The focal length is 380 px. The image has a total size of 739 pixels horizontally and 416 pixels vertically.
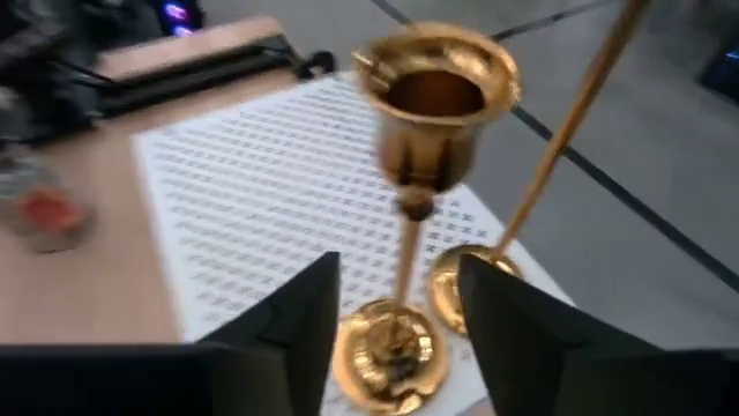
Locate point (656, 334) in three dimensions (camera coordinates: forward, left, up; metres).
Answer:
(1.170, -0.907, -0.402)

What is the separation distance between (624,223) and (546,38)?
1.362 meters

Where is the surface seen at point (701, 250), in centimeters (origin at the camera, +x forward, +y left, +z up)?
(135.5, -121.4, -15.8)

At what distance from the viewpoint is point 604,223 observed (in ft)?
4.677

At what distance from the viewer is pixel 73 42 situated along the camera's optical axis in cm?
39.0

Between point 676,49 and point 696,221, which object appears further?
point 676,49

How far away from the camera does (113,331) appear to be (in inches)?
14.94

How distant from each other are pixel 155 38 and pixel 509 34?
198.8cm

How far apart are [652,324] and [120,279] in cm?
145.0

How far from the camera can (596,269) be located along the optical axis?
1.307 meters

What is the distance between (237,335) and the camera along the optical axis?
0.199 feet

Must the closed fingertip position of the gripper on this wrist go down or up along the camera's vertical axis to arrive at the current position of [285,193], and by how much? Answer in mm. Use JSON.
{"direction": "up", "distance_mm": 29}

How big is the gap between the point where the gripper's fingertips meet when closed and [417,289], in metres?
0.142

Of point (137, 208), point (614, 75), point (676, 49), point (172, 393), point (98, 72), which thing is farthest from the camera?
point (676, 49)

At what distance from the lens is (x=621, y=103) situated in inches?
73.35

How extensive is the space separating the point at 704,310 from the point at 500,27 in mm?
1851

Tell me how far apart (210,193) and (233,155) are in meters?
0.042

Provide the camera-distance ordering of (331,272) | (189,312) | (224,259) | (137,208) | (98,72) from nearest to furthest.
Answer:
(331,272) → (189,312) → (224,259) → (137,208) → (98,72)

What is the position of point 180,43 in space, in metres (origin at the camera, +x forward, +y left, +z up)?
(0.690, 0.349, 0.303)

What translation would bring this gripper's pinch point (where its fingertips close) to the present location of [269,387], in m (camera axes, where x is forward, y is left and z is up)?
(-0.058, 0.024, -0.006)

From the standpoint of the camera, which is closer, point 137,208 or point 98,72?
point 137,208

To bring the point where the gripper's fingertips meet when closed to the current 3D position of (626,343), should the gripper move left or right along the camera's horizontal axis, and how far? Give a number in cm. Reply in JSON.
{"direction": "right", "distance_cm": 3.0}

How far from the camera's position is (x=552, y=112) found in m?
1.833

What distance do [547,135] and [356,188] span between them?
169.6 centimetres

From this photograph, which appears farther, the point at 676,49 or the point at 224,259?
the point at 676,49

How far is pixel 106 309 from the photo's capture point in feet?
1.288

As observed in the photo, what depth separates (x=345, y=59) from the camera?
2090mm
